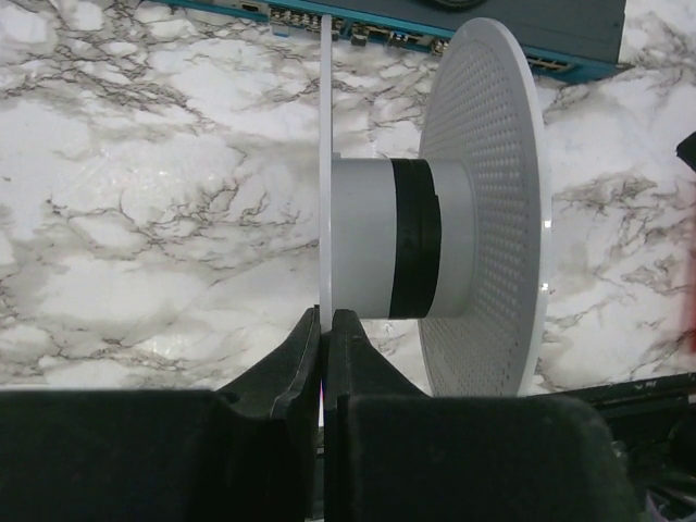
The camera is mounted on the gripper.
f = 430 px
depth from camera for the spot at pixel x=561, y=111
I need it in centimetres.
About 40.3 cm.
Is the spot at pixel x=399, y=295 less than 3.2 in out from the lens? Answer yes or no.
No.
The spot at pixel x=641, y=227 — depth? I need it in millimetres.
About 433 mm.
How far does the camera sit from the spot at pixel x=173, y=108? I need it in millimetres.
About 343 mm.
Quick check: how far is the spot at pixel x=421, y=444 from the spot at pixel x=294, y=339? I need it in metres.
About 0.079 m.
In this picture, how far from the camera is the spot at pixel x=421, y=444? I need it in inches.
About 1.3 in.
